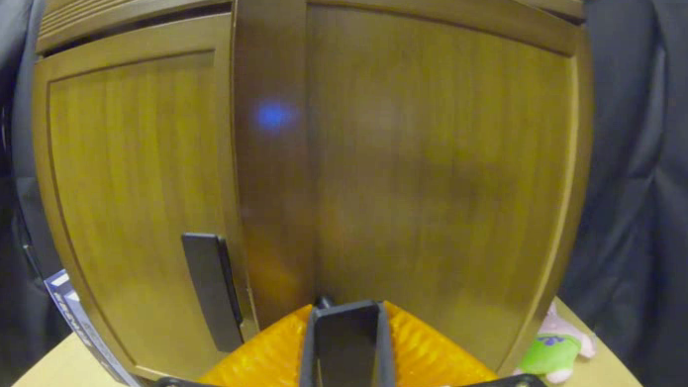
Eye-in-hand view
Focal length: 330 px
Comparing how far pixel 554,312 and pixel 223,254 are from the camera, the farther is pixel 554,312.
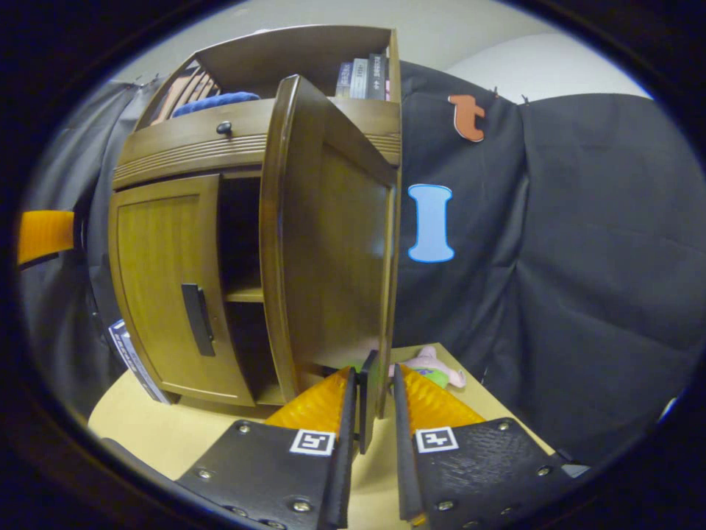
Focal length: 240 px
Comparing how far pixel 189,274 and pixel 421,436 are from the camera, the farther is pixel 189,274.
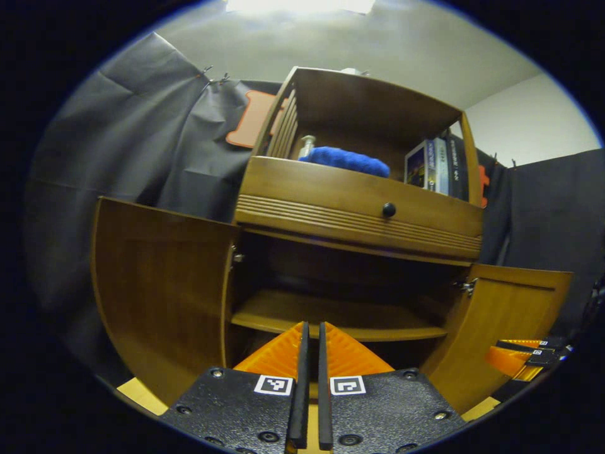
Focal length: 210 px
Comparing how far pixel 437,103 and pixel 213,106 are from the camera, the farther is pixel 213,106.
